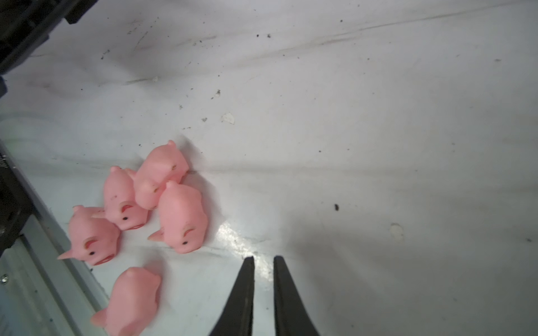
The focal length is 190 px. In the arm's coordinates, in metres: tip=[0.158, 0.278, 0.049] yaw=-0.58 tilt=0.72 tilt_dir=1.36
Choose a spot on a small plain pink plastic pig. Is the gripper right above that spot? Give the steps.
Small plain pink plastic pig: at (124, 212)
Where the gripper would land: (276, 247)
Offset right in the picture ≈ -0.113 m
Offset up in the picture ≈ 0.021 m
Picture right, in the arm's axes = (cos(yaw), sin(yaw)) = (cos(-0.58), sin(-0.58)) = (0.836, -0.548)
Picture up, in the arm's axes = (-sin(yaw), cos(yaw)) = (0.548, 0.836)
Move = offset right × picture right + offset up × picture up = -0.113 × (0.836, -0.548) + 0.021 × (0.548, 0.836) = (-0.083, 0.079) m
New position = tip + move = (0.158, 0.278) + (-0.083, 0.079) = (0.075, 0.357) m
Distance to move = √((-0.083)² + 0.079²) = 0.115 m
Lined up (within 0.02 m)? 0.115 ≥ 0.02, so no
